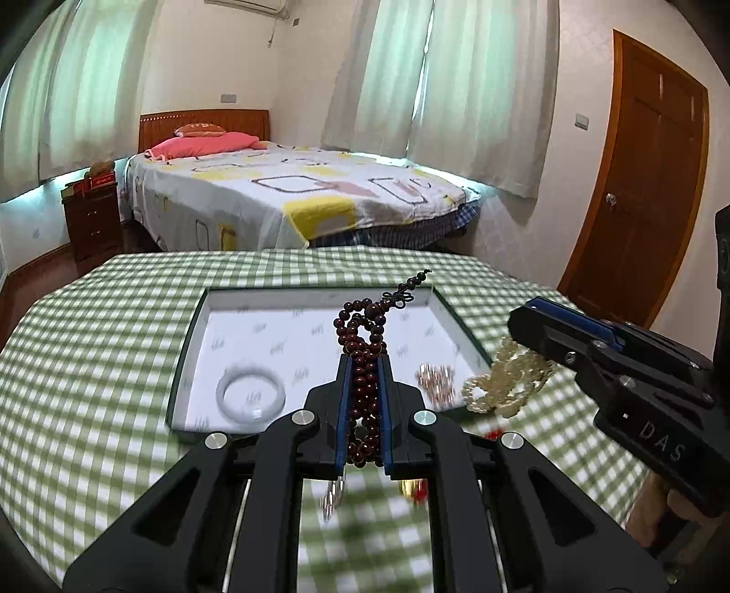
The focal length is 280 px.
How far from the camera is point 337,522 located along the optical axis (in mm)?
161

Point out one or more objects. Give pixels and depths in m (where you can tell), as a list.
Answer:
- tray (191, 347): 0.260 m
- tabletop (91, 347)

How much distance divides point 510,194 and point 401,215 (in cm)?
102.9

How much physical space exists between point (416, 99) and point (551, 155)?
967 millimetres

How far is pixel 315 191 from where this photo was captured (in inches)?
28.31

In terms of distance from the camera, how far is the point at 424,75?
144.8 centimetres

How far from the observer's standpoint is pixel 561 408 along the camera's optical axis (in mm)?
277

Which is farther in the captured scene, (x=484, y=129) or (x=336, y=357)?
(x=484, y=129)

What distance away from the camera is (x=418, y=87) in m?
1.519

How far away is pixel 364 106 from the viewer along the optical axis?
171.5 cm

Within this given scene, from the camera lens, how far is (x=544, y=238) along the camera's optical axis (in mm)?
1479

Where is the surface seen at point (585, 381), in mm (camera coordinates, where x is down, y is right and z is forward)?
(33, 83, 78)

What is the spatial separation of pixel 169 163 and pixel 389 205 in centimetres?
140.9

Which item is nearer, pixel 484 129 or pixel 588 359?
pixel 588 359

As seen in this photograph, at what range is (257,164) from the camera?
1134mm

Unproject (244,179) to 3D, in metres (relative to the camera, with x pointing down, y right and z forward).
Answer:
(-0.363, -0.379, 0.775)

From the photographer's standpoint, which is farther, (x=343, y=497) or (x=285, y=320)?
(x=285, y=320)

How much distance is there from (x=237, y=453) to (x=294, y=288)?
314 millimetres
